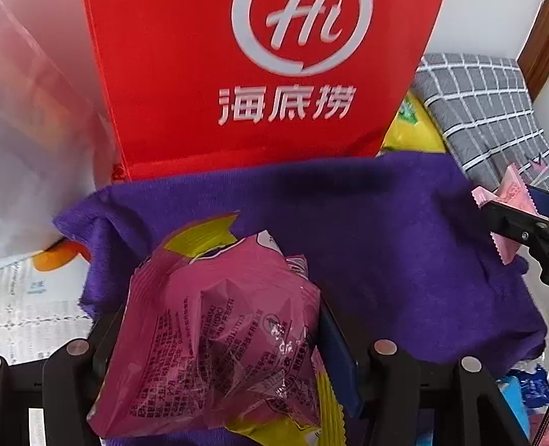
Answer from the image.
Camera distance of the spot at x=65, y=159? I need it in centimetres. Approx. 16.6 centimetres.
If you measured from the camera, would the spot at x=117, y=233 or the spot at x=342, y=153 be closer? The spot at x=117, y=233.
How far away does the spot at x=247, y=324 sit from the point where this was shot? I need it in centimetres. Approx. 8.6 centimetres.
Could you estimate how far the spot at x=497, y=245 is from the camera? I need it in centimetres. Approx. 19.9 centimetres.
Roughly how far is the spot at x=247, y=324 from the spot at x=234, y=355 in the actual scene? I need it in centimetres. Approx. 1.0 centimetres.
